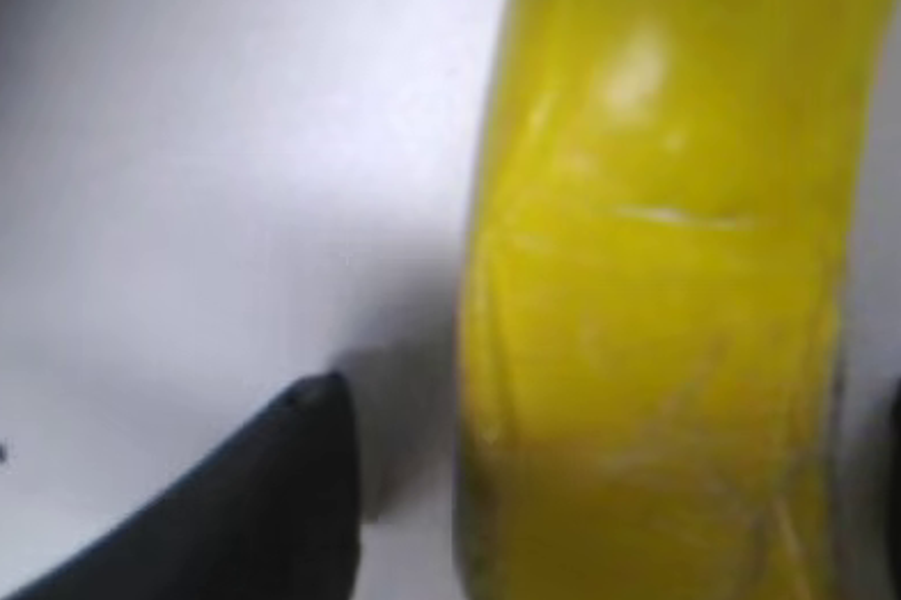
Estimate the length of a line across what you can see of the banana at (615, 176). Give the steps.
True size ≈ 3.4 cm
Edge pixels: (480, 158), (850, 208)
Size in the image = √((850 - 480)² + (208 - 158)²) = 373 px
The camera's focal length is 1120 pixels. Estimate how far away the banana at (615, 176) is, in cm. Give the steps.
Distance = focal length × true size / size in the image = 1120 × 3.4 / 373 = 10.2 cm
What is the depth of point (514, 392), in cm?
10.0
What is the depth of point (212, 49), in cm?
11.1
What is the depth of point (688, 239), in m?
0.098
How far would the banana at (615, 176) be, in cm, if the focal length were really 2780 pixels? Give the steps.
Distance = focal length × true size / size in the image = 2780 × 3.4 / 373 = 25.3 cm
